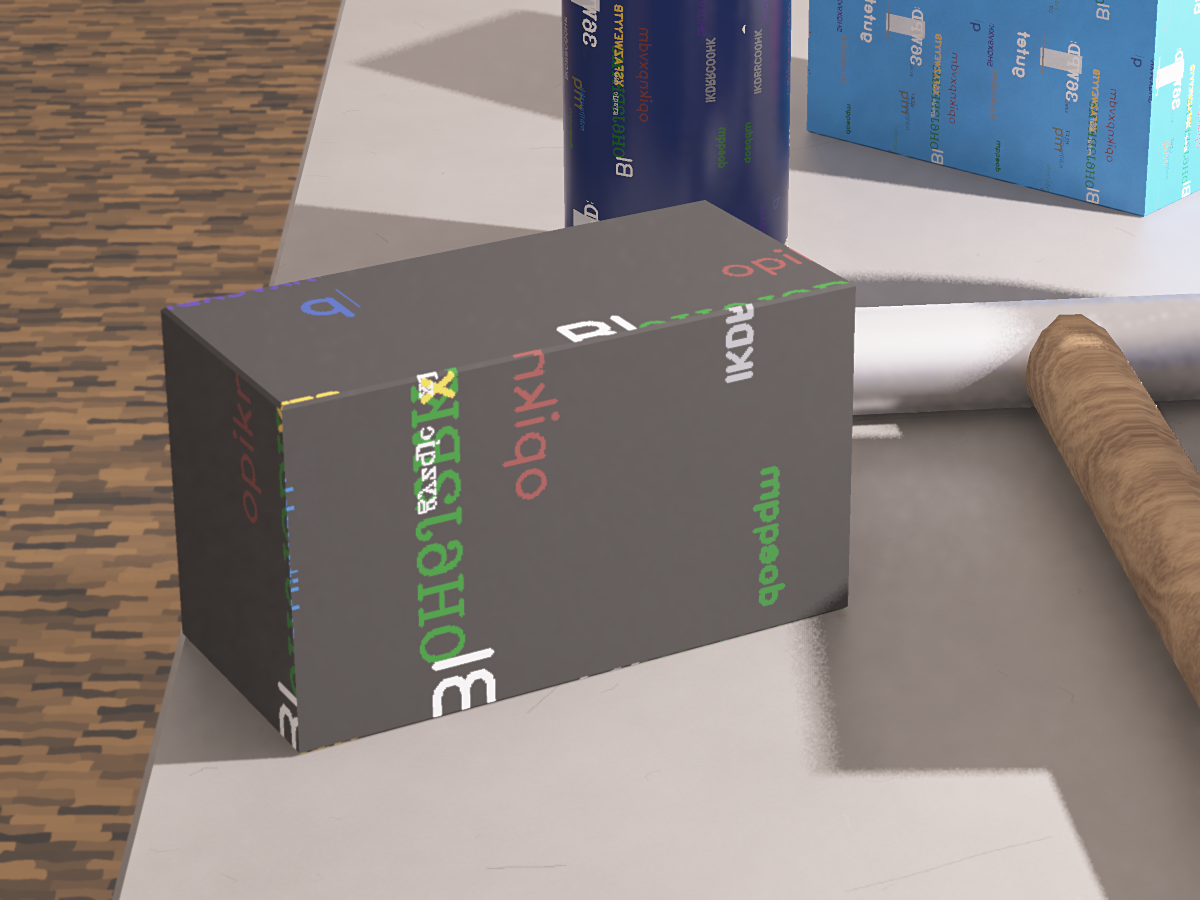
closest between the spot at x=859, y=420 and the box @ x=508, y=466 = box @ x=508, y=466
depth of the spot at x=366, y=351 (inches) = 25.6
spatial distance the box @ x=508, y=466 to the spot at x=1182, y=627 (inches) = 5.5
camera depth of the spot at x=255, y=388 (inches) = 25.0
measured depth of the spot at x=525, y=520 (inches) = 26.1
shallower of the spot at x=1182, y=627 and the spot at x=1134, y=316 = spot at x=1182, y=627
